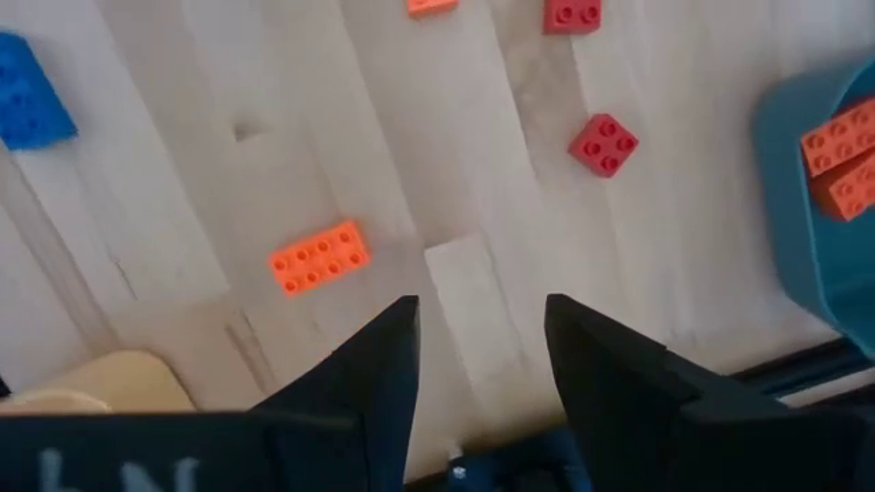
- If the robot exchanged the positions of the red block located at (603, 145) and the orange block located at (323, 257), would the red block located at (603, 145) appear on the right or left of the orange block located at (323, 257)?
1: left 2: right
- 1
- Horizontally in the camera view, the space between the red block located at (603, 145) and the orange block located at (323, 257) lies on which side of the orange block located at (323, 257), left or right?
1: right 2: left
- 1
